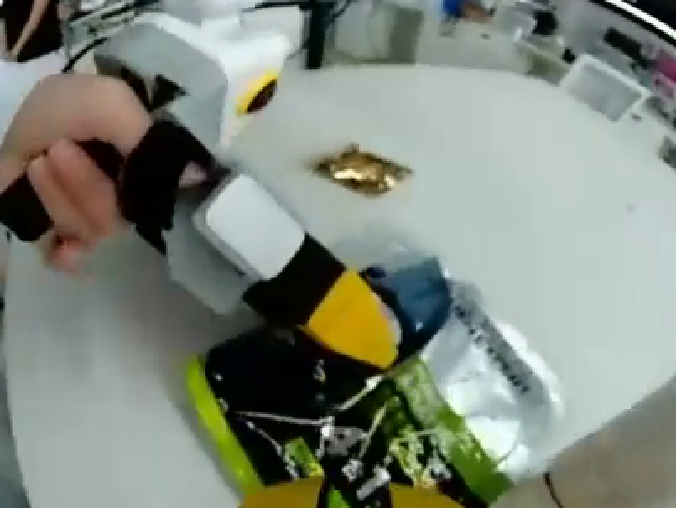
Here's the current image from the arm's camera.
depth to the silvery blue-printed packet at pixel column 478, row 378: 14.9 cm.
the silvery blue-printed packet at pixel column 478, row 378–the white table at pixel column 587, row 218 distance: 24.2 cm.
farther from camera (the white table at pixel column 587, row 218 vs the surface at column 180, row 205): The white table at pixel column 587, row 218.
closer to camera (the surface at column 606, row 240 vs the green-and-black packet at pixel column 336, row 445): The green-and-black packet at pixel column 336, row 445.
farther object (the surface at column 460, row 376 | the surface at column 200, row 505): The surface at column 460, row 376.
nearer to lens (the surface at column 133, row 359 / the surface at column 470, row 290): The surface at column 133, row 359.
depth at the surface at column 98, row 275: 18.2 cm.
